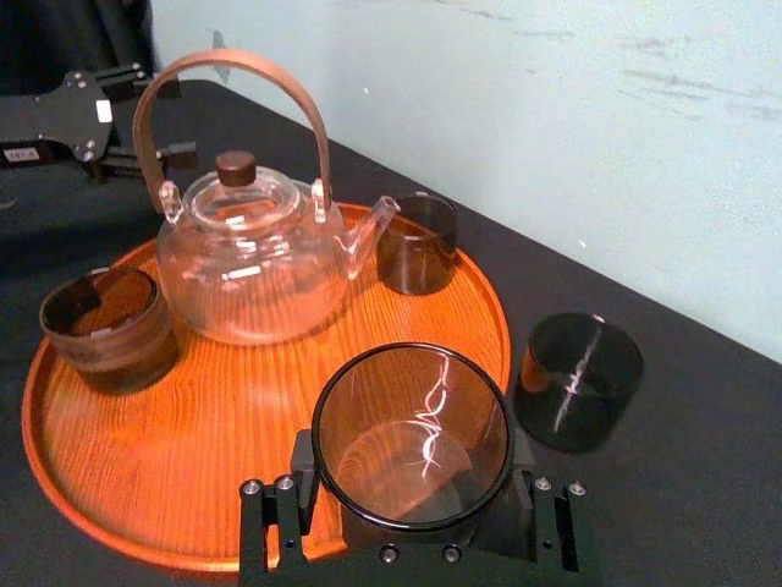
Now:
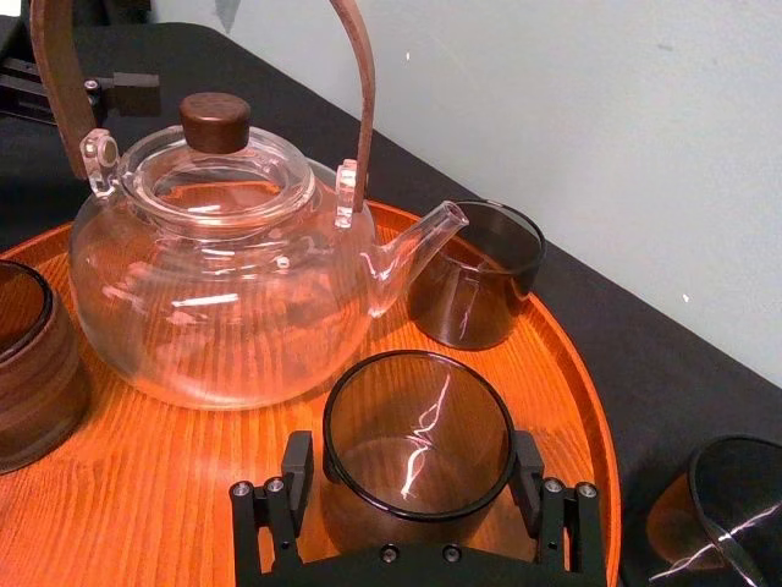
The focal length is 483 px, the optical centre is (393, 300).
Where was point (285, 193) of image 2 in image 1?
[281, 205]
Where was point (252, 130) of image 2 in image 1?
[257, 169]
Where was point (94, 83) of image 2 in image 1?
[160, 153]
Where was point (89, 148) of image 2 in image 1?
[164, 194]
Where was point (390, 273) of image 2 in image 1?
[355, 248]
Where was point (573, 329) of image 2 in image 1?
[499, 275]
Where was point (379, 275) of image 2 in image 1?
[348, 250]
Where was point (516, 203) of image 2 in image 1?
[459, 191]
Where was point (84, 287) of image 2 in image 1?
[169, 275]
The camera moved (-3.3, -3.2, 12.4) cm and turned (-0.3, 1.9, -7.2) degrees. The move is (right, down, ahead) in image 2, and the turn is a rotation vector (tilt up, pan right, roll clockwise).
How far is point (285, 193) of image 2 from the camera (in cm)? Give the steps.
In image 1: (281, 205)
Lens distortion: small
Corrected for the turn = (281, 205) rotated by (0.3, -1.9, 7.2) degrees = (277, 187)
Parallax in x = 277 − 285 = -8 px, too small to triangulate
Depth by eye ≈ 20.0 cm
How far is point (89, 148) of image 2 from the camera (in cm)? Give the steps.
In image 1: (164, 194)
Lens distortion: small
Corrected for the turn = (164, 194) rotated by (0.3, -1.9, 7.2) degrees = (159, 160)
Parallax in x = 159 − 89 = 70 px
Pixels from centre = 159 − 393 = -234 px
Depth = (focal length × move right − pixels from centre × move ahead) ÷ parallax = (483 × (-3.3) − (-234) × 12.4) ÷ 70 = (-1593.9 − (-2901.6)) ÷ 70 = 1307.7 ÷ 70 = 18.7 cm
